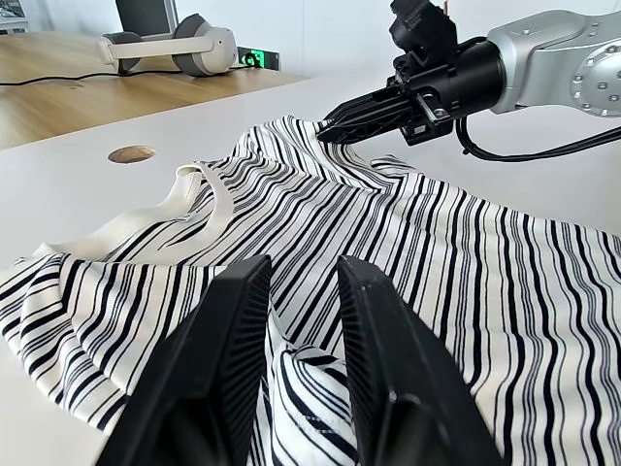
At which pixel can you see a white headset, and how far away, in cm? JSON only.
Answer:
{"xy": [174, 44], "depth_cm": 61.5}

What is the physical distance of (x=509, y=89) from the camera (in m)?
0.22

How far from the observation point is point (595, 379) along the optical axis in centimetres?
14.6

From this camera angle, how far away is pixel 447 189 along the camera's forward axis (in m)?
0.28

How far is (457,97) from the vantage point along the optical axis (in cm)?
22.1

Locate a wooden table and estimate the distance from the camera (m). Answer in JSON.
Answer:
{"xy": [58, 87], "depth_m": 0.560}

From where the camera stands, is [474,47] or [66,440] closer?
[66,440]

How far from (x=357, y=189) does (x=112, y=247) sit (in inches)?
8.13

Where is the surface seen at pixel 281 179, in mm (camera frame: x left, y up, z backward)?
(31, 68, -285)

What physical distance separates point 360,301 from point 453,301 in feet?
0.46

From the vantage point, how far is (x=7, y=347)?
0.15 meters

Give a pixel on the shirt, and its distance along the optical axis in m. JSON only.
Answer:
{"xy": [299, 146], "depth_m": 0.285}

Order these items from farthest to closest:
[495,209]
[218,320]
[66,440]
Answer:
[495,209], [66,440], [218,320]

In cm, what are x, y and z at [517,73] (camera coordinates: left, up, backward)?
(-14.7, 12.7, -21.1)

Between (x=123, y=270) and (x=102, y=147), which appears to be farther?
(x=102, y=147)

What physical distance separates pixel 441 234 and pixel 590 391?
12.8cm

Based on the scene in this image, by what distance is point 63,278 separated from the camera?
0.17m

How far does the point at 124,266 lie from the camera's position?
0.610ft

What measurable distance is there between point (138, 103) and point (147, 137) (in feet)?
0.59

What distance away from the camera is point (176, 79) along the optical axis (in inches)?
25.23
